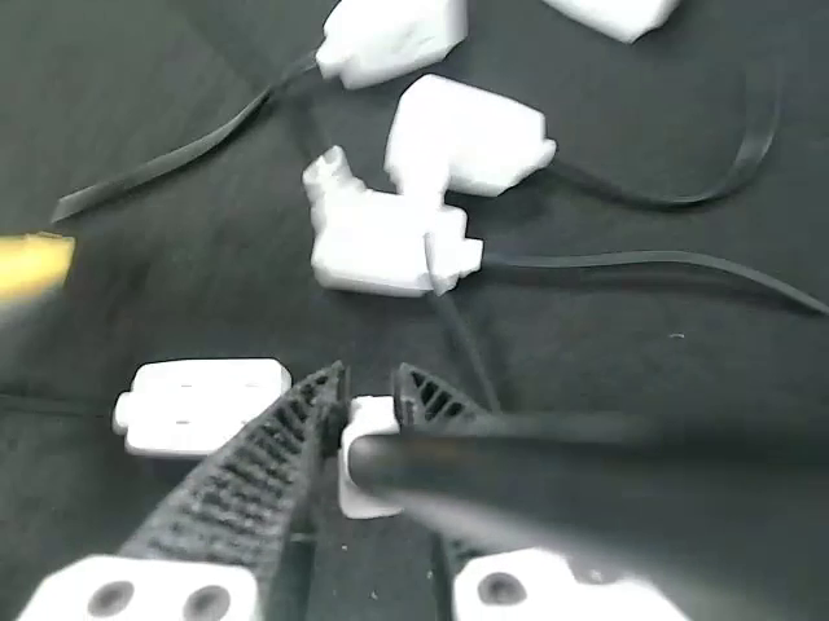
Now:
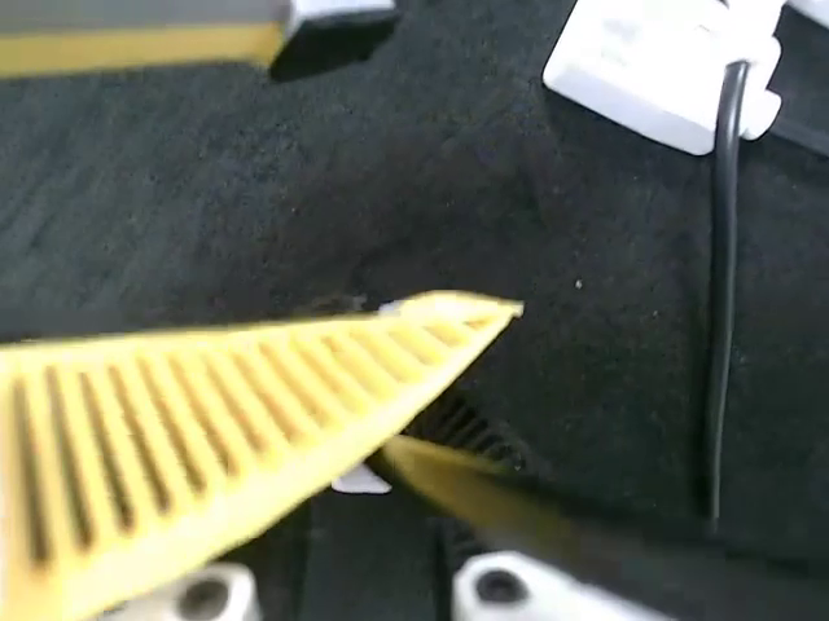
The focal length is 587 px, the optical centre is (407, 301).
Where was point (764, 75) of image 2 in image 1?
[454, 233]
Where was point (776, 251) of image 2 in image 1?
[521, 338]
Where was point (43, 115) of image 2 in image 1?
out of view
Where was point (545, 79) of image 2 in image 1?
[328, 272]
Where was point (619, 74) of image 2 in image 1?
[363, 258]
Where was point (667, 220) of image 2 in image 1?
[439, 339]
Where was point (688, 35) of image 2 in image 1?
[394, 225]
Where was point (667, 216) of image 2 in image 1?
[438, 336]
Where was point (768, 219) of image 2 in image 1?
[508, 318]
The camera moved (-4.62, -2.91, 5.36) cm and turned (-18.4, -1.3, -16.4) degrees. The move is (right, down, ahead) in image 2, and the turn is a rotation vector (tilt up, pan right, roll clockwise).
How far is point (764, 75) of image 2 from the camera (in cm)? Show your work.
Match in image 1: (454, 233)
Lens distortion: small
Without the rotation = (454, 233) rotated by (18.4, 1.3, 16.4) degrees = (520, 50)
Shift in x = 520 - 764 = -244 px
Pixels from centre = 520 - 407 = 113 px
Depth = (focal length * move right - pixels from centre * move ahead) / shift = (587 * (-4.62) - 113 * 5.36) / (-244) = (-2711.94 - 605.68) / (-244) = -3317.62 / (-244) = 13.6 cm
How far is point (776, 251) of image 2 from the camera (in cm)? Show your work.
Match in image 1: (521, 338)
Lens distortion: small
Without the rotation = (521, 338) rotated by (18.4, 1.3, 16.4) degrees = (550, 183)
Shift in x = 550 - 776 = -226 px
Pixels from centre = 550 - 407 = 143 px
Depth = (focal length * move right - pixels from centre * move ahead) / shift = (587 * (-4.62) - 143 * 5.36) / (-226) = (-2711.94 - 766.48) / (-226) = -3478.42 / (-226) = 15.4 cm
